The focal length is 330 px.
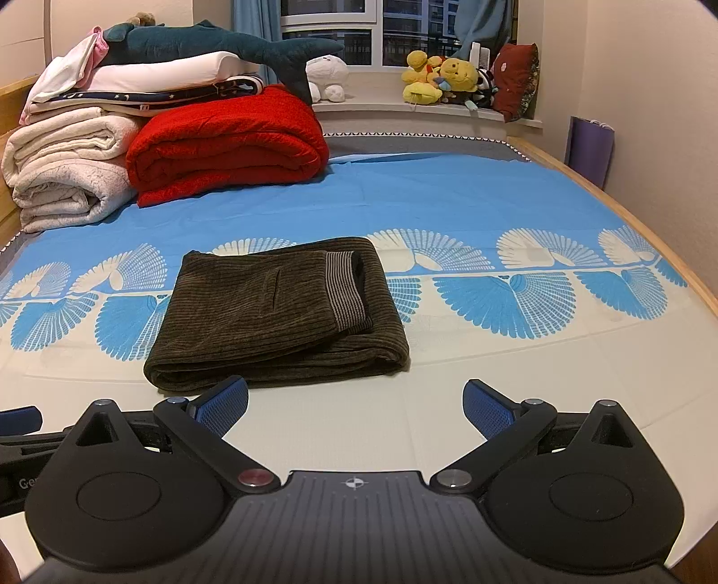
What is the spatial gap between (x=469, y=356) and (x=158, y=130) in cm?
90.4

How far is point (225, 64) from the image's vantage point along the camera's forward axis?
721 millimetres

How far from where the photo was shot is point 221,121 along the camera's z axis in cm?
70.8

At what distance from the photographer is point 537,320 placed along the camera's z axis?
0.478 meters

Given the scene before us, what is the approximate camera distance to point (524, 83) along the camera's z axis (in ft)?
3.601

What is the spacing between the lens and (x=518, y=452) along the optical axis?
0.065m

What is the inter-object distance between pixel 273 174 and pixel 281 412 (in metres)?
0.699

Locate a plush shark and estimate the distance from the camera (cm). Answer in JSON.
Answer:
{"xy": [215, 43], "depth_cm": 73.3}

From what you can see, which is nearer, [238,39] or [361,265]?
[361,265]

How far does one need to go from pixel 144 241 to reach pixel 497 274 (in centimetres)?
77.0

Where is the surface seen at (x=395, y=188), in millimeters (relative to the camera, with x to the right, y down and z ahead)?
(101, -302, 852)

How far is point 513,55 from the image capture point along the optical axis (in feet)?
3.511

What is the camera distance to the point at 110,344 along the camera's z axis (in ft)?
1.431

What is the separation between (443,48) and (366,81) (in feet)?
2.002

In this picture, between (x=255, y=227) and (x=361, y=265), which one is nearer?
(x=361, y=265)

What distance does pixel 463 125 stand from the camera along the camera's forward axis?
127.2 cm

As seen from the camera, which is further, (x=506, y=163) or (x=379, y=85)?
(x=379, y=85)

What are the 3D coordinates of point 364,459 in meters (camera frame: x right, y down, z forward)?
(0.008, 0.165, 0.326)
